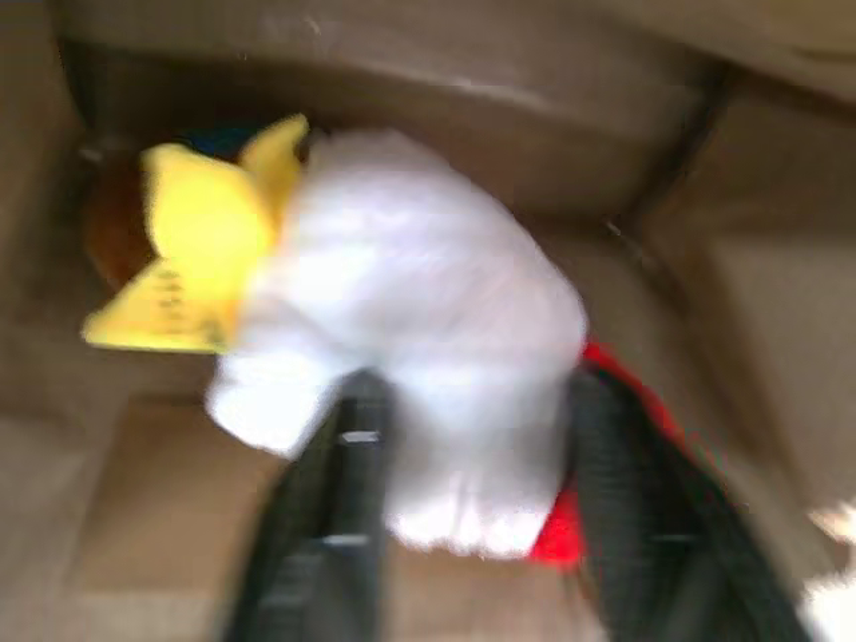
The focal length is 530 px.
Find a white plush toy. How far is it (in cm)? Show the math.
Pixel: (403, 274)
Edge pixels: (257, 274), (560, 409)
Size in the image = sqrt((560 - 257)**2 + (409 - 274)**2) = 332 px
True size ~ 6.3 cm
Depth = focal length * true size / size in the image = 530 * 6.3 / 332 = 10.1 cm
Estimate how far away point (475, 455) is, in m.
0.093
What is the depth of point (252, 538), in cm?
6.8
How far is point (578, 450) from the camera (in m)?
0.091
